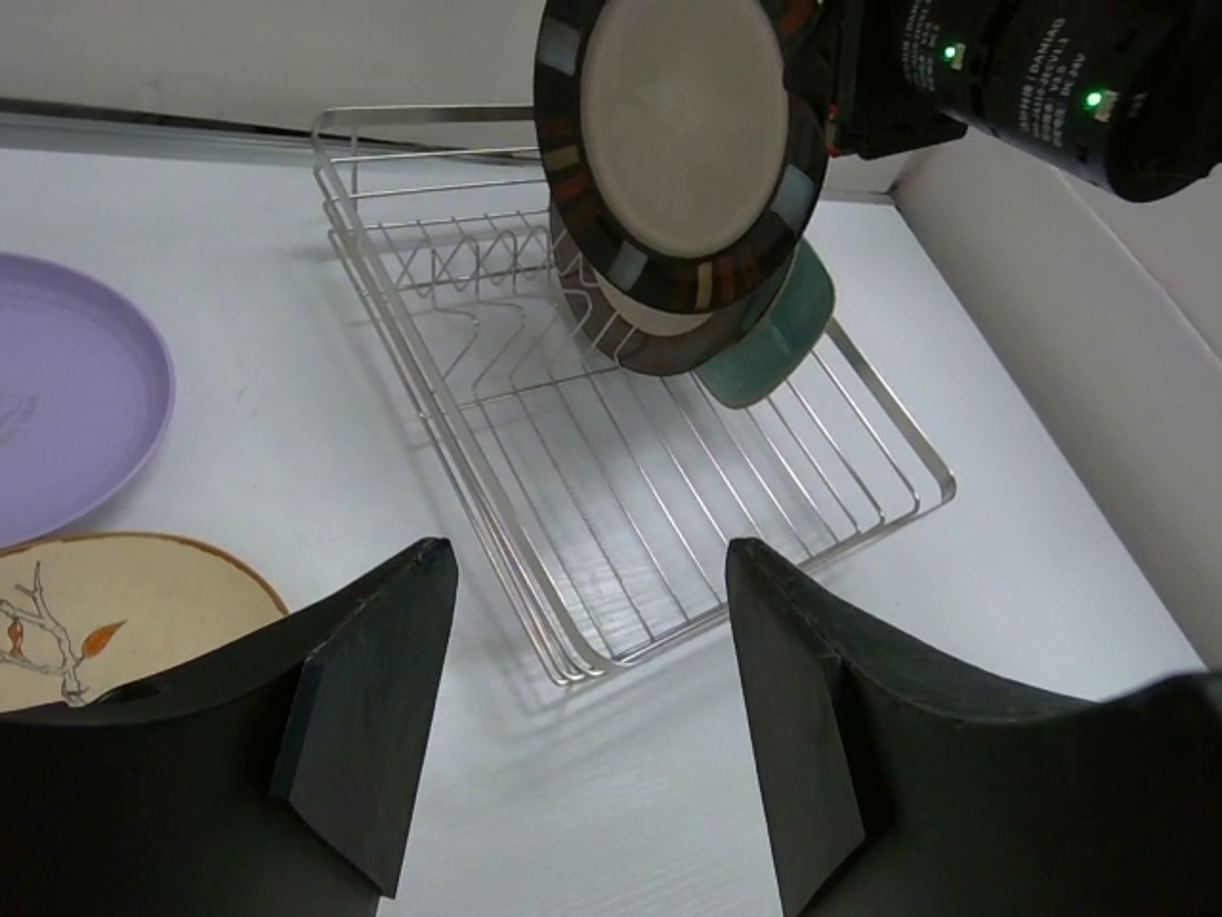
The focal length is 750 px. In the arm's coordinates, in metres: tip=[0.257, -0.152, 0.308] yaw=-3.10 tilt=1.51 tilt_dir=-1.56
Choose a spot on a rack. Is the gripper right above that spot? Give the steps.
Rack: pixel (604, 482)
Spot straight below the gripper: (402, 819)
Gap right in the image ≈ 0.107 m
Gap up in the image ≈ 0.228 m
Image right, in the arm's axes = (cos(yaw), sin(yaw)) = (cos(-3.10), sin(-3.10)) = (-0.999, -0.042)
Image up, in the arm's axes = (-sin(yaw), cos(yaw)) = (0.042, -0.999)
Move = gap right × image right + gap up × image up = 0.107 × (-0.999, -0.042) + 0.228 × (0.042, -0.999) = (-0.097, -0.232) m
Target = tip + move = (0.257, -0.152) + (-0.097, -0.232) = (0.160, -0.384) m
Length of the move = √((-0.097)² + (-0.232)²) = 0.251 m
Lined up (within 0.02 m)? 0.251 ≥ 0.02, so no
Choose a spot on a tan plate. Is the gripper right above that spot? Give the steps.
Tan plate: pixel (104, 612)
Spot straight below the gripper: (402, 819)
Gap right in the image ≈ -0.164 m
Gap up in the image ≈ 0.085 m
Image right, in the arm's axes = (cos(yaw), sin(yaw)) = (cos(-3.10), sin(-3.10)) = (-0.999, -0.042)
Image up, in the arm's axes = (-sin(yaw), cos(yaw)) = (0.042, -0.999)
Move = gap right × image right + gap up × image up = -0.164 × (-0.999, -0.042) + 0.085 × (0.042, -0.999) = (0.167, -0.078) m
Target = tip + move = (0.257, -0.152) + (0.167, -0.078) = (0.424, -0.230) m
Length of the move = √(0.167² + (-0.078)²) = 0.184 m
Lined up (within 0.02 m)? 0.184 ≥ 0.02, so no
